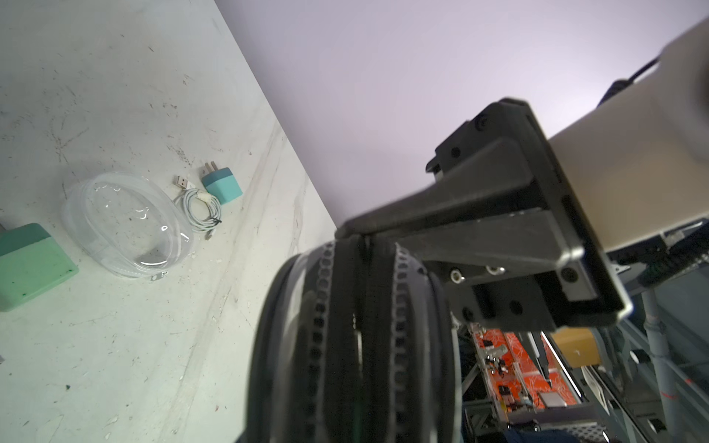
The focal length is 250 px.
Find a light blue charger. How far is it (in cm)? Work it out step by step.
Location: (222, 185)
Endpoints: (206, 189), (232, 174)
Size in the image = sqrt((232 - 206)^2 + (189 - 174)^2) = 30 px
True size: about 4.4 cm
Distance = focal length * true size / size in the image = 250 * 4.4 / 30 = 36.7 cm
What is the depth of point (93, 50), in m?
0.302
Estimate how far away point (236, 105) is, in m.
0.522
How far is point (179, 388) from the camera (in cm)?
25.5
